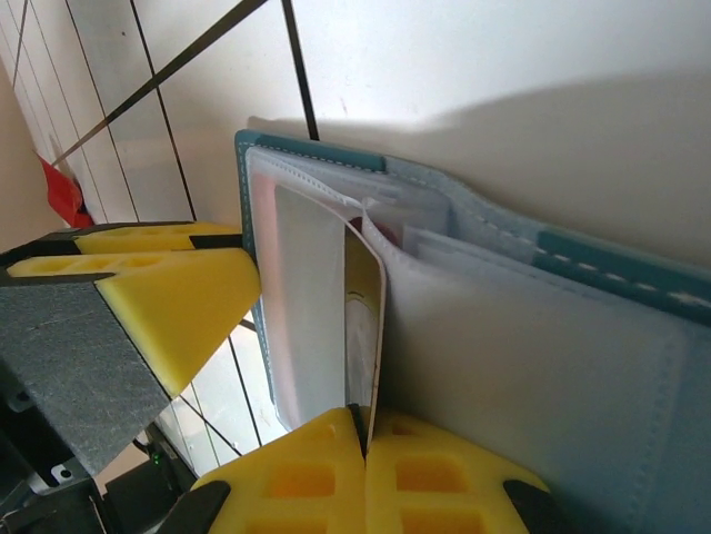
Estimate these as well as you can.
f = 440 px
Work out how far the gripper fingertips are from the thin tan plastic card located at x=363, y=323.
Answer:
2.4 centimetres
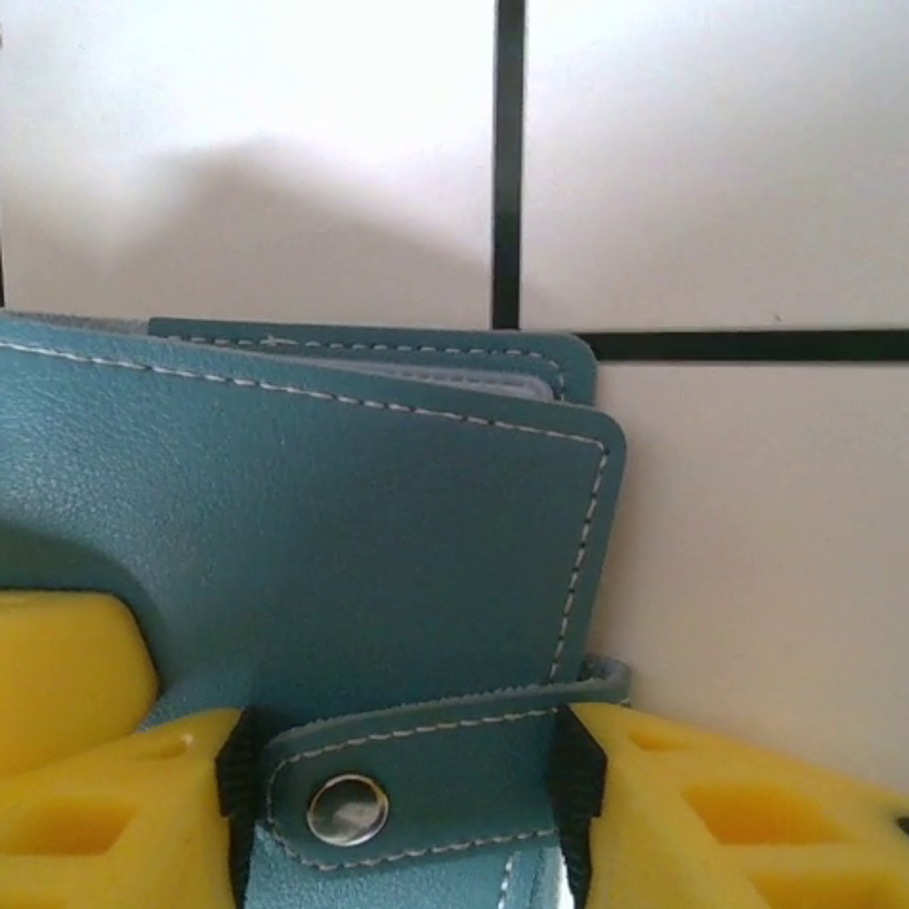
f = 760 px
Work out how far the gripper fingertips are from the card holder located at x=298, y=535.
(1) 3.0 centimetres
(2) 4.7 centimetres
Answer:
1
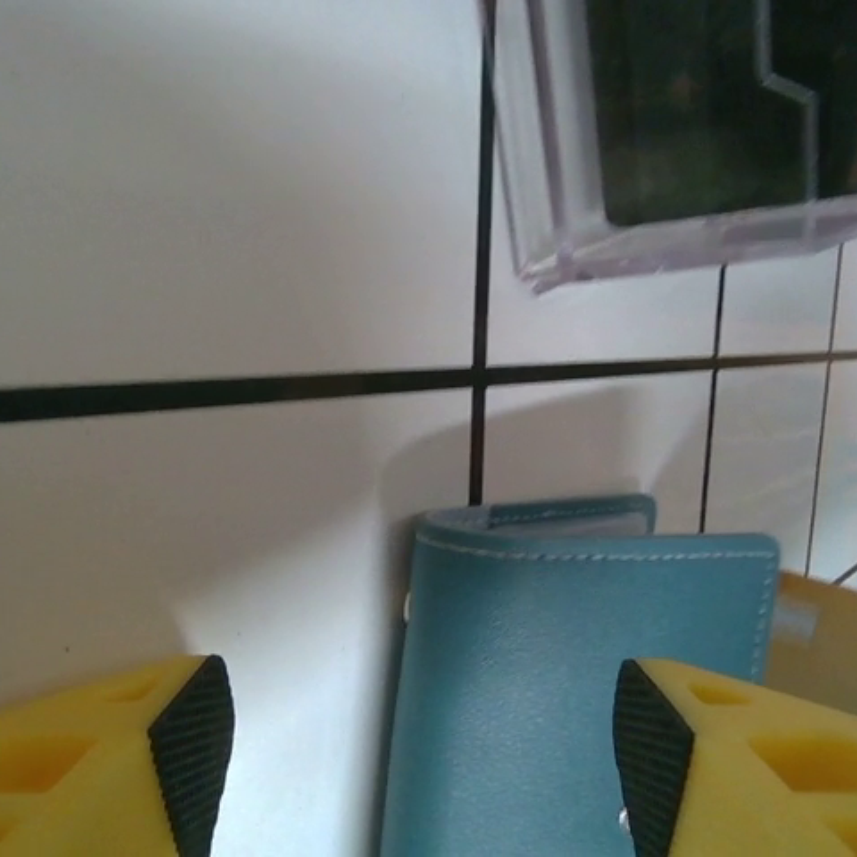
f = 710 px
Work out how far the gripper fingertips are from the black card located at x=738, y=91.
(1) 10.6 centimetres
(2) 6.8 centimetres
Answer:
1
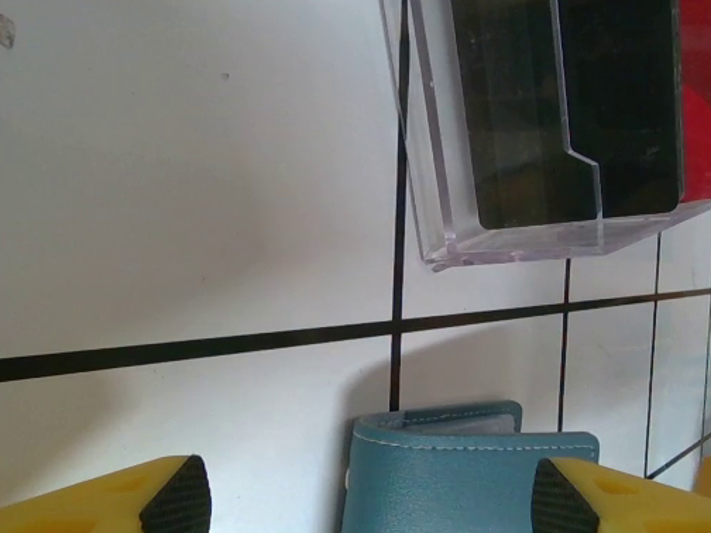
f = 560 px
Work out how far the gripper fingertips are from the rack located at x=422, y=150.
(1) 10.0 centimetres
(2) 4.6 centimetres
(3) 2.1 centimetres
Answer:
1
